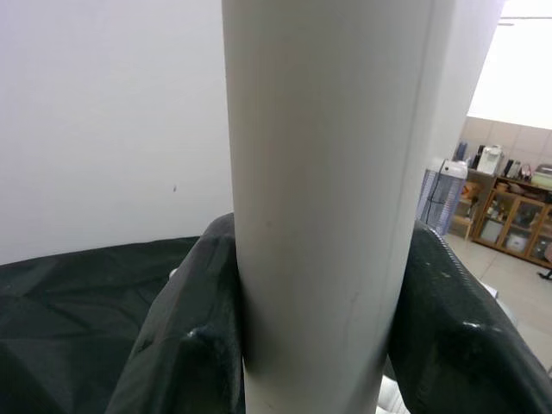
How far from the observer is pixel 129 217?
0.640m

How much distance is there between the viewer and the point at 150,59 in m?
0.565

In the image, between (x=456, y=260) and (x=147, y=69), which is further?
(x=147, y=69)

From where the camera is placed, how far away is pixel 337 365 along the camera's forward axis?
0.218 ft

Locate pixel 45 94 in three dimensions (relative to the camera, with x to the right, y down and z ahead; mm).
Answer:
(-322, -152, 471)

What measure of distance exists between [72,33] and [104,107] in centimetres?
10.7

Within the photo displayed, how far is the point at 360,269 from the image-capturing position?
0.059 meters

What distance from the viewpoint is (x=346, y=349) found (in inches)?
2.56

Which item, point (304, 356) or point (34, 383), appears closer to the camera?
point (304, 356)

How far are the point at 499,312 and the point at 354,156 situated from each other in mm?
35

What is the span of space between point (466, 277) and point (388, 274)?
0.013 meters

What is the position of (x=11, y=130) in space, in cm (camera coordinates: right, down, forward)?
(-35.7, -9.9, 45.6)

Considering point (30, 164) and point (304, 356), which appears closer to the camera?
point (304, 356)

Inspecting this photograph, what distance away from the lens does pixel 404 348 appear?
2.56 inches

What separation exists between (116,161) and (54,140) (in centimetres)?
9.9

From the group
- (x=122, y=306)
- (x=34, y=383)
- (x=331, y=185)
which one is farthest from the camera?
(x=122, y=306)

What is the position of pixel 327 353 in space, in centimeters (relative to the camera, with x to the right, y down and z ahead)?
(0.8, 2.7, 6.5)

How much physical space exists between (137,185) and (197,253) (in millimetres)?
614

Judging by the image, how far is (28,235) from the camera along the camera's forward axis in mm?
513

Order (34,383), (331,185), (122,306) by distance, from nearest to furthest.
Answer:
(331,185) < (34,383) < (122,306)

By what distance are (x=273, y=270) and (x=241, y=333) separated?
18 mm

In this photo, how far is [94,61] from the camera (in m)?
0.502

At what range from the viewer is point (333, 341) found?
2.52 inches
